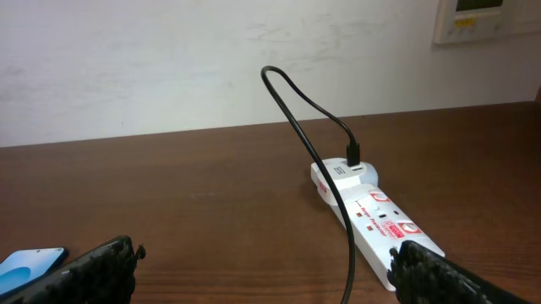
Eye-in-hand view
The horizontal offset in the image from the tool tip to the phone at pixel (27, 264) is 28.0 cm to the left.
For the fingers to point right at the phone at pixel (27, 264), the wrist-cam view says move down.
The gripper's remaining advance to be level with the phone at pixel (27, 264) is 15.9 cm.
